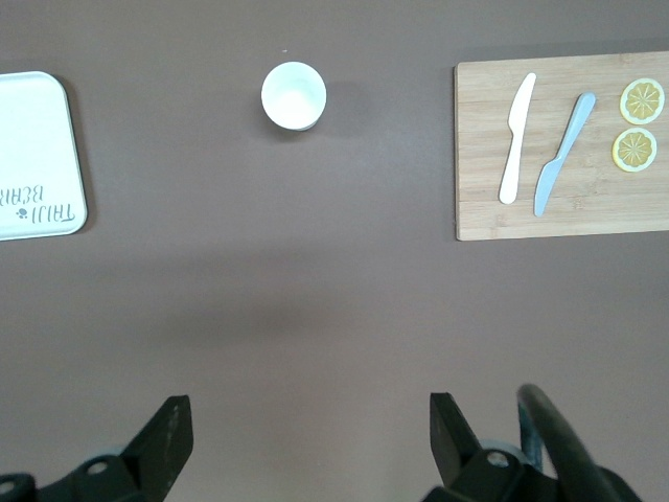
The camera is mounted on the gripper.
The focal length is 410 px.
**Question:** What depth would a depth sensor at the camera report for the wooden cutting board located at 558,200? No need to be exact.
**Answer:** 564 mm

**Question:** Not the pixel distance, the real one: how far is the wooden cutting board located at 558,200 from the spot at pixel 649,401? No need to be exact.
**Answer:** 346 mm

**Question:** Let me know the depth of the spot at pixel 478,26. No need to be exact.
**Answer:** 539 mm

